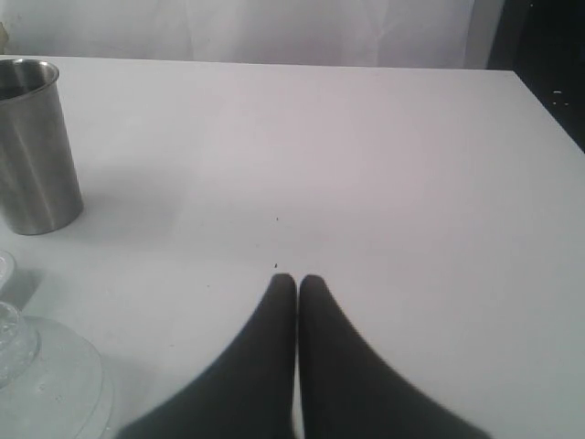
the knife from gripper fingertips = Not in the image
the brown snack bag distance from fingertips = Not in the image
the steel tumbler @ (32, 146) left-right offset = Left by 18.6 cm
